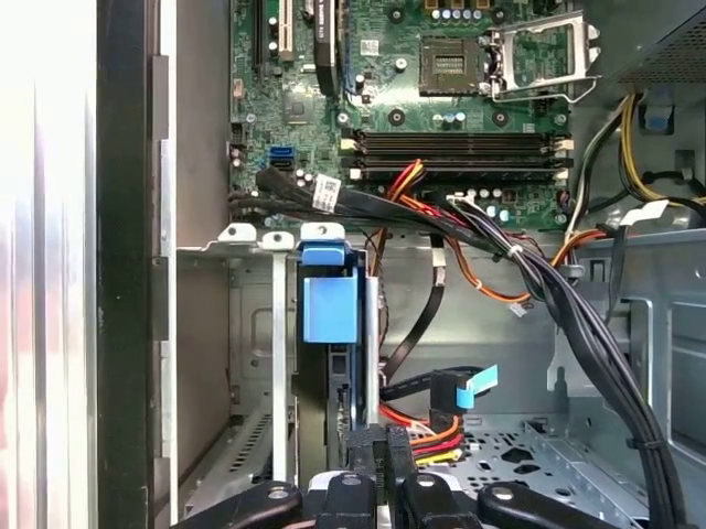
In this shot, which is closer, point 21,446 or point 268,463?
point 268,463

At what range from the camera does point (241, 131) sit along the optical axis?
309 millimetres

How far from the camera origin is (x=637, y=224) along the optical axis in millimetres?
242

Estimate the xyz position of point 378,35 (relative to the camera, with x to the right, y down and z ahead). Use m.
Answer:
(0.020, -0.169, 0.315)

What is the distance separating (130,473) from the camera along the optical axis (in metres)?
0.159

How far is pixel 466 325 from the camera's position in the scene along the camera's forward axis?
332 millimetres

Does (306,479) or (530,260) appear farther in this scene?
(530,260)

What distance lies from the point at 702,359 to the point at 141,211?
0.244 metres

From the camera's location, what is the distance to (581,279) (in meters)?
0.285

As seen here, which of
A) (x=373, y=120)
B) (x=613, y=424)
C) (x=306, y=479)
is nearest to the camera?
(x=306, y=479)

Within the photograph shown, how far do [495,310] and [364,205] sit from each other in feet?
0.497

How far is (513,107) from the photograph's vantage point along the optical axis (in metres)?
0.314

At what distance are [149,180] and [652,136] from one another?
0.347 metres

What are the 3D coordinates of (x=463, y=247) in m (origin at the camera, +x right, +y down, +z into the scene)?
(0.085, -0.016, 0.328)

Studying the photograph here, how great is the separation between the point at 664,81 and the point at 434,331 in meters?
0.226

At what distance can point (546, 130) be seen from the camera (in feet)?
1.030

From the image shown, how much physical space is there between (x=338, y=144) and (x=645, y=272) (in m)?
0.208

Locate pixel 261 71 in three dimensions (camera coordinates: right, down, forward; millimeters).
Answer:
(-64, -142, 312)

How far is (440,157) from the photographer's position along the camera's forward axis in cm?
31.0

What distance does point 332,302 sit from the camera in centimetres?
17.5

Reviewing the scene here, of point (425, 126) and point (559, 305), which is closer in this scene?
point (559, 305)

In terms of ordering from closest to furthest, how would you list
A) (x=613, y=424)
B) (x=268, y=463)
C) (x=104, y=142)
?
(x=104, y=142), (x=268, y=463), (x=613, y=424)

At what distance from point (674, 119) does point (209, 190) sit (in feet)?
1.115
